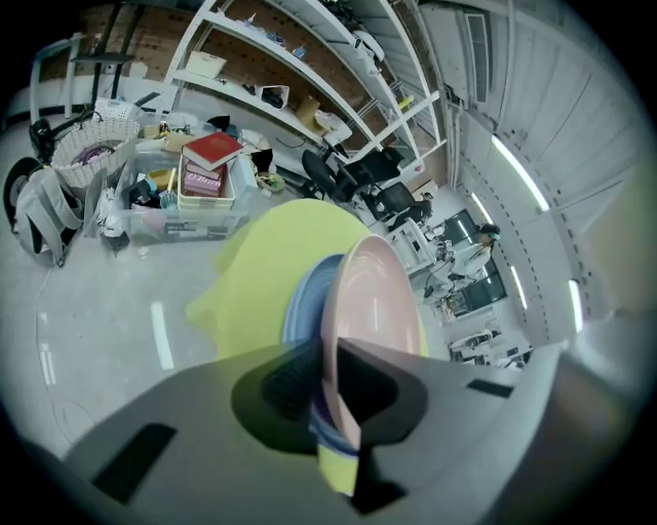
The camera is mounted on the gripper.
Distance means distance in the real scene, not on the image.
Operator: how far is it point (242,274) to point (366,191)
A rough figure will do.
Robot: Around 2.3 metres.
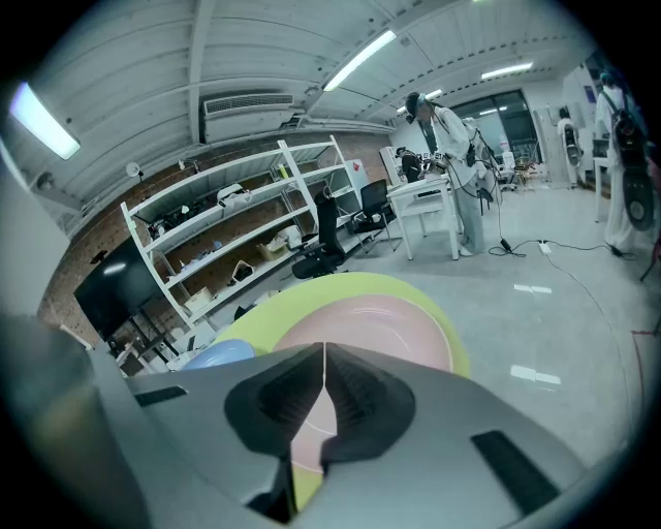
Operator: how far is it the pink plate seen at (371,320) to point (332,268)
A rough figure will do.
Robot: Around 1.2 metres.
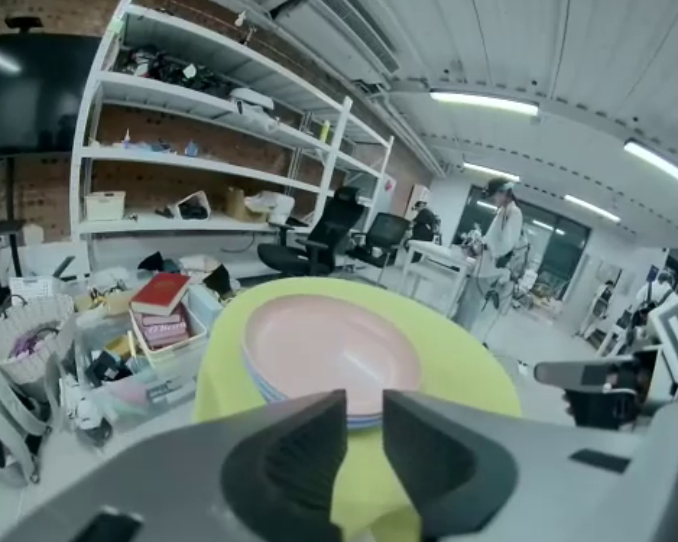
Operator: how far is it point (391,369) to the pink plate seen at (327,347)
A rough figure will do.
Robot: Around 0.1 metres.
